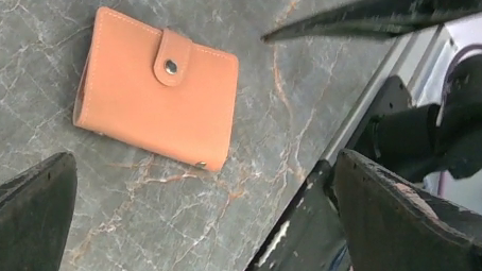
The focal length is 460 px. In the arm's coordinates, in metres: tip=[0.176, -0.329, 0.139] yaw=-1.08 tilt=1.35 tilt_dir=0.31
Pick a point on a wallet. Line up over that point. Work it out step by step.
Wallet: pixel (157, 90)
Spot straight below the gripper: (57, 216)
Error right in the picture ≈ 0.045 m
Error up in the picture ≈ 0.078 m
Picture right, in the arm's axes = (cos(yaw), sin(yaw)) = (cos(-1.08), sin(-1.08)) = (0.471, -0.882)
Picture up, in the arm's axes = (-sin(yaw), cos(yaw)) = (0.882, 0.471)
Move = error right × picture right + error up × picture up = 0.045 × (0.471, -0.882) + 0.078 × (0.882, 0.471) = (0.090, -0.003) m
New position = tip + move = (0.176, -0.329) + (0.090, -0.003) = (0.266, -0.332) m
Distance to move = √(0.090² + (-0.003)²) = 0.090 m
Lined up already (within 0.02 m)? 0.090 ≥ 0.02, so no
